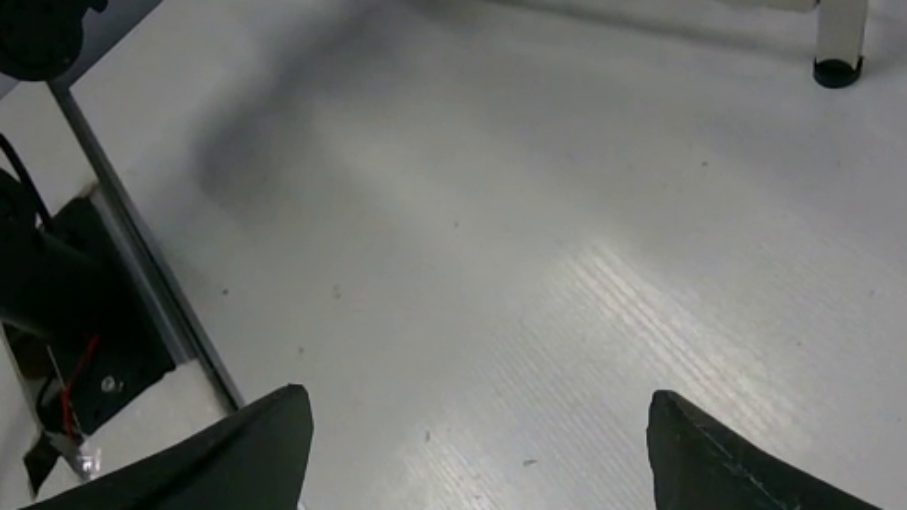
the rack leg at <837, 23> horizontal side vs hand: right
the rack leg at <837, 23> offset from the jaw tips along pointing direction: 0.245 meters
